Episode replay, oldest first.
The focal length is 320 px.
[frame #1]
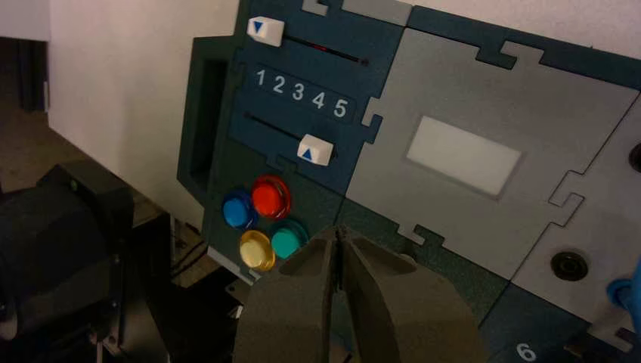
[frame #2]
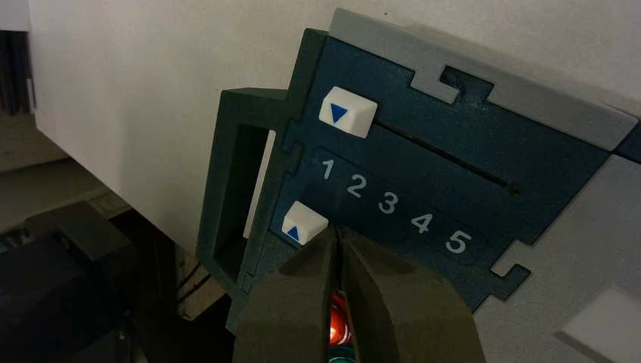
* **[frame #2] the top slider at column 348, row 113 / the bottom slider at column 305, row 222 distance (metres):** 0.054
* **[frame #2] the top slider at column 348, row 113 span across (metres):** 0.019
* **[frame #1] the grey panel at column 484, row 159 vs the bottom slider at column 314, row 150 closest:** grey panel
